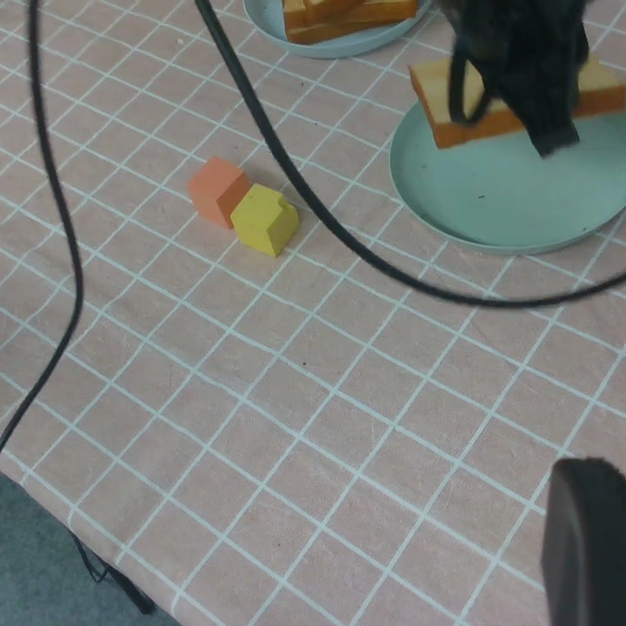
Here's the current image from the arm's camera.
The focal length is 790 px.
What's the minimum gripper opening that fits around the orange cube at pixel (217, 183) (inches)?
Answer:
My estimate is 1.7 inches.
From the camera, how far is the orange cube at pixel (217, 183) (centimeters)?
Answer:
Approximately 59.8 centimeters.
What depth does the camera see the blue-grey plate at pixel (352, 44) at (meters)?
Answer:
Approximately 0.700 meters.
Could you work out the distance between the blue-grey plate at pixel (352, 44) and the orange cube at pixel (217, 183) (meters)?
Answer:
Just about 0.205 meters.
